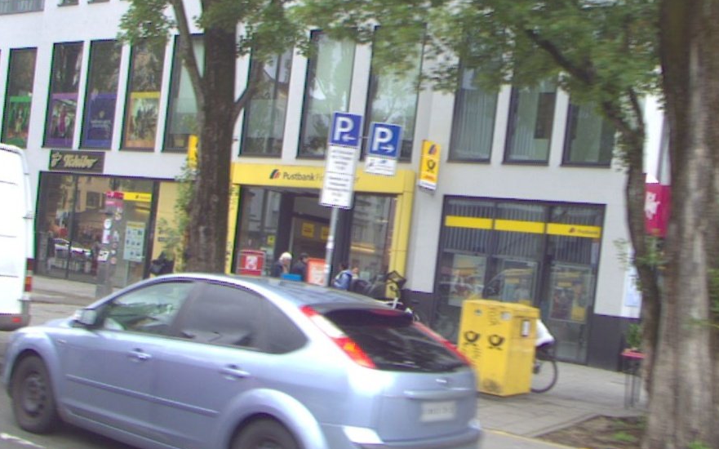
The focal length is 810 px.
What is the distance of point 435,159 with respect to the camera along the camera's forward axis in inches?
783

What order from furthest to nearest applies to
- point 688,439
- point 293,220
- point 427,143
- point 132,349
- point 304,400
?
point 293,220 → point 427,143 → point 688,439 → point 132,349 → point 304,400

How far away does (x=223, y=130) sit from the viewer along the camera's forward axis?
1329 centimetres

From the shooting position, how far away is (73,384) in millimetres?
6188

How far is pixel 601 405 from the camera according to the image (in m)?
11.5

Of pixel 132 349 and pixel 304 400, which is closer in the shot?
pixel 304 400

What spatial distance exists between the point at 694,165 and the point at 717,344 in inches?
74.6

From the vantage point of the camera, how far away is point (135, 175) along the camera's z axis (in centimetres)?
2609

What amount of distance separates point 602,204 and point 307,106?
9.06 meters

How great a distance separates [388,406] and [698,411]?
5043 millimetres

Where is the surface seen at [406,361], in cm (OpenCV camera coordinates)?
(33, 91, 550)

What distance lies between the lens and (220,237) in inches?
523

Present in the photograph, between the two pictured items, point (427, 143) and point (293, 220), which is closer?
point (427, 143)

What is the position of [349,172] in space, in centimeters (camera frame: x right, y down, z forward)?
(-12, -64, 1071)

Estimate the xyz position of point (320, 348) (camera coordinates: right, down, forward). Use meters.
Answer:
(-0.24, 0.74, 4.98)

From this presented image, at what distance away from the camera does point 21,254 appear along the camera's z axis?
9799mm

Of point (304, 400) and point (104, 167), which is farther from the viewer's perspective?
point (104, 167)

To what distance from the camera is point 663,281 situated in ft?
29.0

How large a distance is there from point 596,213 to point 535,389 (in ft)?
28.3

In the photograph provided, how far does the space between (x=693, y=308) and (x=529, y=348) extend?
10.6 feet

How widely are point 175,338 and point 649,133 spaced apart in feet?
20.4

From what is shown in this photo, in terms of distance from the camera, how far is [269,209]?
2560 centimetres

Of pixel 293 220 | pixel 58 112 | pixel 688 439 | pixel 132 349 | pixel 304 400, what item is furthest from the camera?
pixel 58 112
